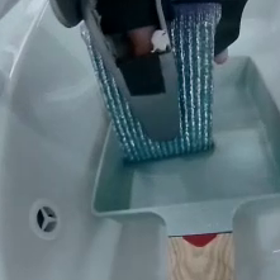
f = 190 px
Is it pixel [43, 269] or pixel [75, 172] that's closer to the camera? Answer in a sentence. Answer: Pixel [43, 269] sits closer.
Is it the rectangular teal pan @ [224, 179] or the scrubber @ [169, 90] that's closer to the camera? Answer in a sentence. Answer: The scrubber sits closer.
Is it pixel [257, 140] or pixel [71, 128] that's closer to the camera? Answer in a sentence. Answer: Pixel [257, 140] sits closer.
